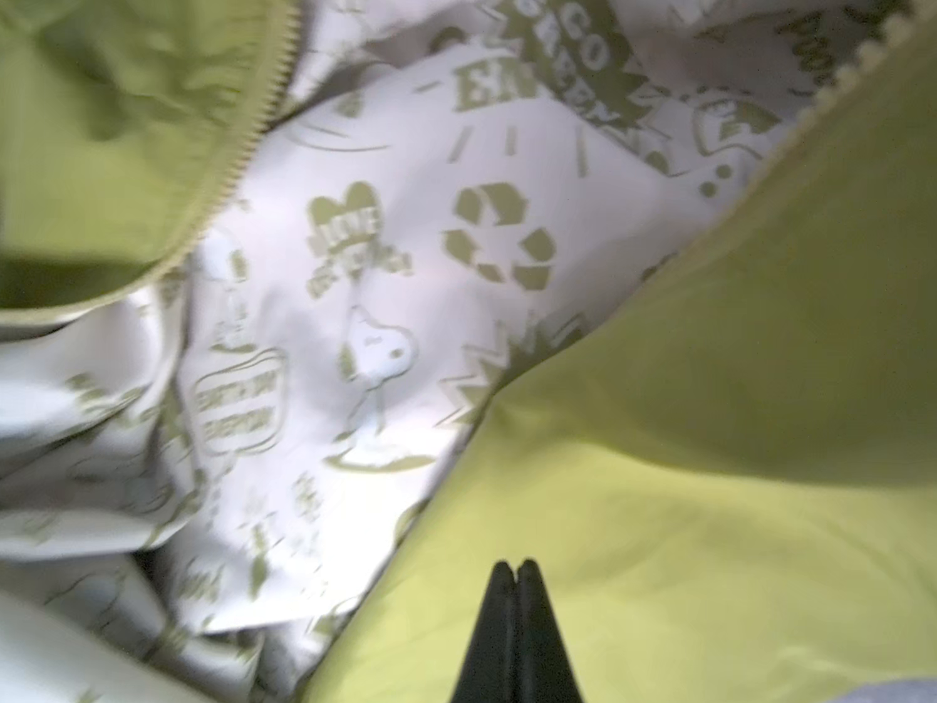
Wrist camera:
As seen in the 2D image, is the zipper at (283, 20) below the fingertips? No.
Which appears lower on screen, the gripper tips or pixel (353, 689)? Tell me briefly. In the camera image, pixel (353, 689) appears lower than the gripper tips.
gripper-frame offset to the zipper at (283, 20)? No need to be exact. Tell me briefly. It needs 7 cm to the left, 11 cm up and 10 cm forward.
